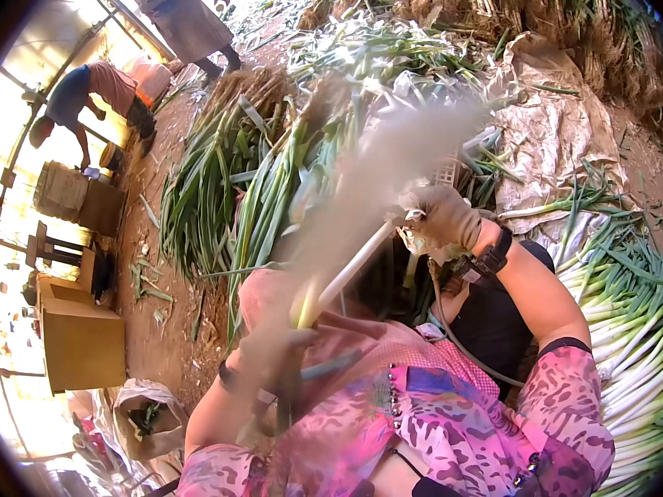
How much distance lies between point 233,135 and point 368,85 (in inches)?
20.16

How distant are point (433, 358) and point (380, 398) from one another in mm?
185

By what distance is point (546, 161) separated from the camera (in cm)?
78.6

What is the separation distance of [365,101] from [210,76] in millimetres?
1947

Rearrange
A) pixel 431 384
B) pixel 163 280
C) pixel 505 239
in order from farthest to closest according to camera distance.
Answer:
pixel 163 280 > pixel 431 384 > pixel 505 239

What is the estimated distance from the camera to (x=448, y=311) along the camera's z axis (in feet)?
2.045

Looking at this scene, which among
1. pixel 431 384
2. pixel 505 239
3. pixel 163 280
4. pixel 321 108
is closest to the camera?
pixel 505 239

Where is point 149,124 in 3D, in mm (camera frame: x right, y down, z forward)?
(-1756, -1181, 1753)

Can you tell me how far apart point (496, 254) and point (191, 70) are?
141.68 inches

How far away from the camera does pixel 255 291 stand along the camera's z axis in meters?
0.512

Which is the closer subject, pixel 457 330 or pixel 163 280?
pixel 457 330

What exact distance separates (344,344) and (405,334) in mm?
141

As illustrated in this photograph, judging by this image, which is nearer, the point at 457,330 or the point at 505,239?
the point at 505,239

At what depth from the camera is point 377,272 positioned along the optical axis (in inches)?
33.26

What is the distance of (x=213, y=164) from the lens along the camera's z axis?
0.772 metres

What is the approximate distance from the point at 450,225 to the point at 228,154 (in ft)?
2.549

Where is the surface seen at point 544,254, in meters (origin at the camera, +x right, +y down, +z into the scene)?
(0.428, 0.012, 0.382)

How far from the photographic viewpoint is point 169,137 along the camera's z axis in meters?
1.720

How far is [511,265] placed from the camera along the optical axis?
0.907 ft

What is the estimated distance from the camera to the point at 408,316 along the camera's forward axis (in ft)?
2.633

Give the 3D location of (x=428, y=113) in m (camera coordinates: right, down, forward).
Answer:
(0.391, -0.555, 0.884)

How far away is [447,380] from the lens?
0.334 m
